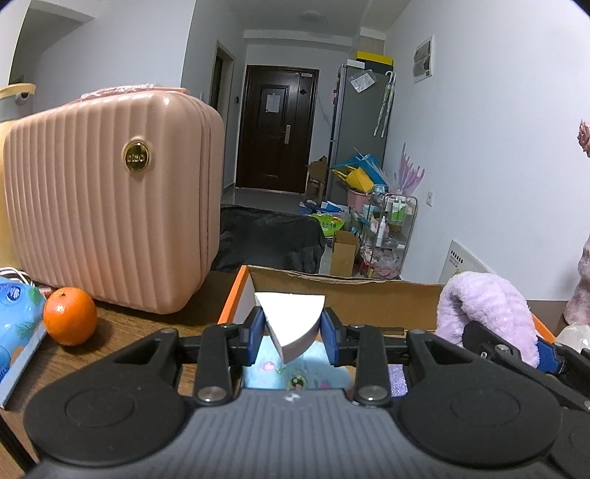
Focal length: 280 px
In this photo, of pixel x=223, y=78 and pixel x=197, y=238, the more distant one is pixel x=223, y=78.
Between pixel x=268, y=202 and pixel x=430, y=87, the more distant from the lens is pixel x=268, y=202.
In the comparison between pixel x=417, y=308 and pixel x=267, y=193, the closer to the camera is pixel x=417, y=308.
